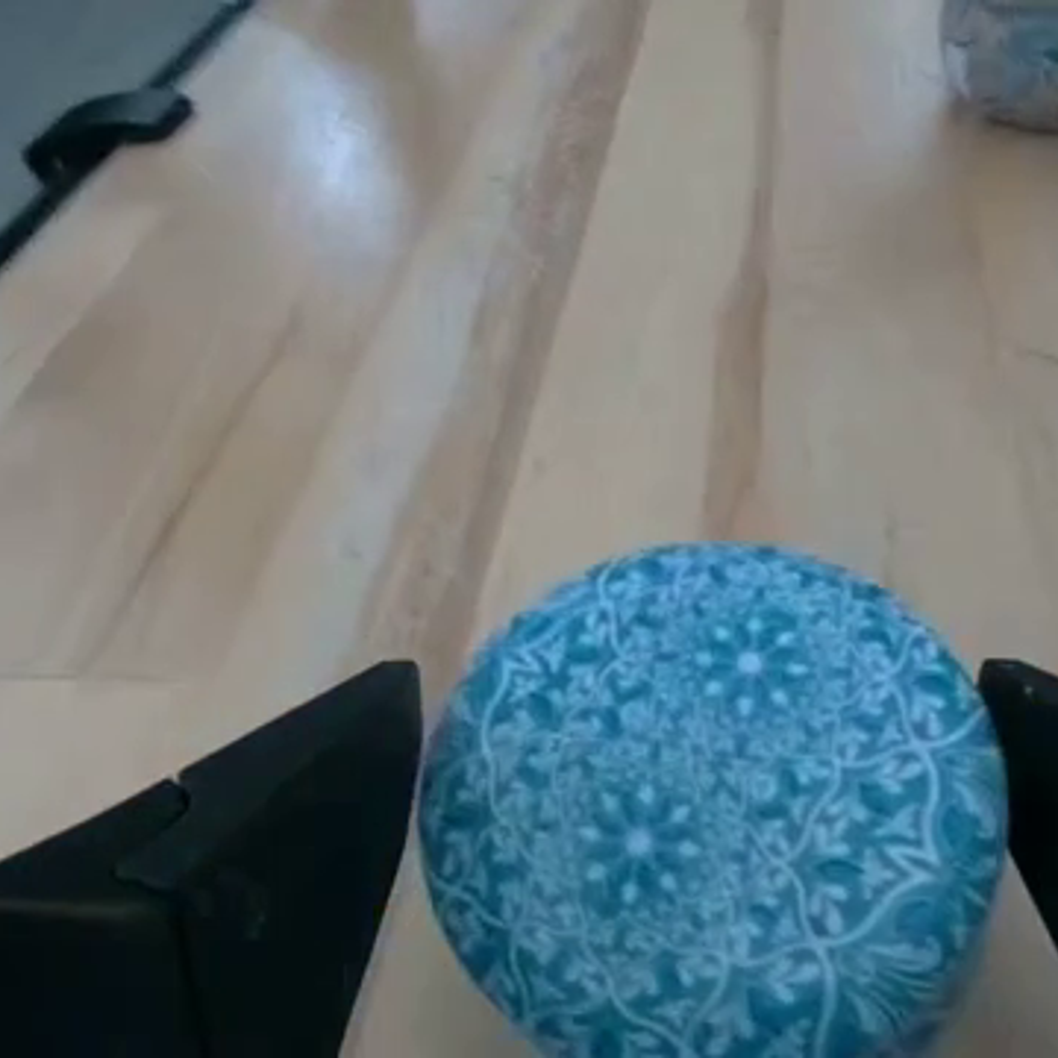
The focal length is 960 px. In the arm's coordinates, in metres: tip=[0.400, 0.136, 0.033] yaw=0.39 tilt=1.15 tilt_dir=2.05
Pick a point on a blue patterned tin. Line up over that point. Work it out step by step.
Blue patterned tin: at (715, 794)
Going straight down, the gripper lands at: (692, 698)
Gap right in the picture ≈ 0.001 m
Gap up in the picture ≈ -0.016 m
Picture right, in the arm's axes = (cos(yaw), sin(yaw)) = (cos(0.39), sin(0.39)) = (0.925, 0.380)
Picture up, in the arm's axes = (-sin(yaw), cos(yaw)) = (-0.380, 0.925)
Move = gap right × picture right + gap up × picture up = 0.001 × (0.925, 0.380) + (-0.016) × (-0.380, 0.925) = (0.007, -0.014) m
Goal = tip + move = (0.400, 0.136) + (0.007, -0.014) = (0.407, 0.122) m
Length of the move = √(0.007² + (-0.014)²) = 0.016 m
Already lined up (within 0.02 m)? 0.016 < 0.02, so yes
